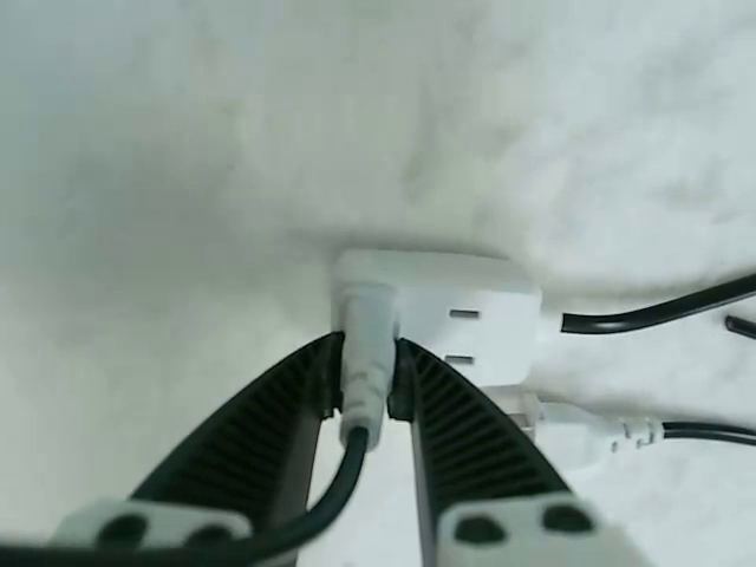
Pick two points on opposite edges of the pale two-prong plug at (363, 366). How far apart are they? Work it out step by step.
Physical span ≈ 1.2 cm
Edge pixels: (341, 366), (393, 367)
Span in pixels = √((393 − 341)² + (367 − 366)²) = 52 px
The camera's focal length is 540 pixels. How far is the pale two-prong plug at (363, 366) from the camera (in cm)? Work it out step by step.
Distance = focal length × physical span / span in pixels = 540 × 1.2 / 52 = 12.5 cm
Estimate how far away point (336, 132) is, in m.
0.13
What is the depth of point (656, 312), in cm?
14.9
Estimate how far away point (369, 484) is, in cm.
18.1
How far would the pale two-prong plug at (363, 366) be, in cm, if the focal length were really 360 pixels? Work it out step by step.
Distance = focal length × physical span / span in pixels = 360 × 1.2 / 52 = 8.3 cm
